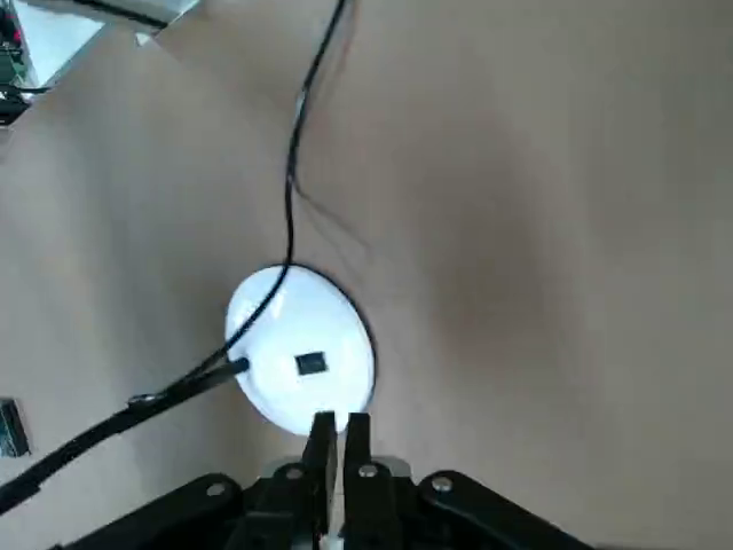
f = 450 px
Taking depth into account, the surface at (355, 356) and the surface at (157, 435) are 30.0 centimetres apart.
The range from the camera to the surface at (355, 356) is 31.8 centimetres.
The estimated depth of the surface at (424, 68) from the camera is 26.4 centimetres.
The distance between the camera and the surface at (469, 350) comes out to 28.6 centimetres.
The distance between the camera and the surface at (157, 435) comes out to 48.3 centimetres.
Along the camera's viewing axis, the surface at (601, 482) is 26.3 centimetres out.
The camera is separated from the surface at (416, 218) by 28.6 centimetres.
Judging by eye, the surface at (536, 478) is 28.2 centimetres from the camera.
